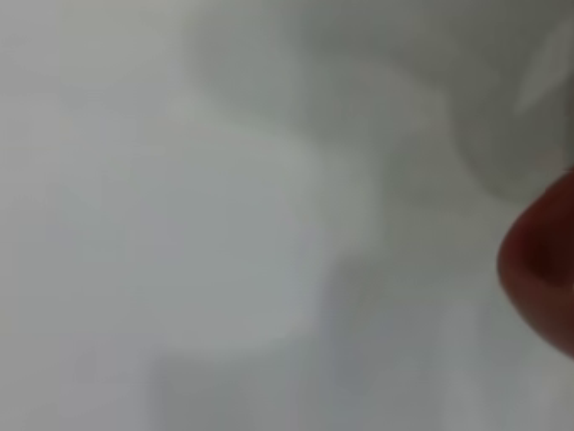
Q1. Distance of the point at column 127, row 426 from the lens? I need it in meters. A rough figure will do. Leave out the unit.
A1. 0.23

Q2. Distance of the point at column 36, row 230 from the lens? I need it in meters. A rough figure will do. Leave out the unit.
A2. 0.22

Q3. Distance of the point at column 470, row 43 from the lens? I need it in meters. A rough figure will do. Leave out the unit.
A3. 0.20

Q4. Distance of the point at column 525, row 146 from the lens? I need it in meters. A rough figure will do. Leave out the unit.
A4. 0.21

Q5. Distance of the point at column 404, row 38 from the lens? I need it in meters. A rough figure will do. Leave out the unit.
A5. 0.20

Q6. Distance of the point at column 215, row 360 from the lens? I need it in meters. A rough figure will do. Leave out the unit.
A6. 0.22

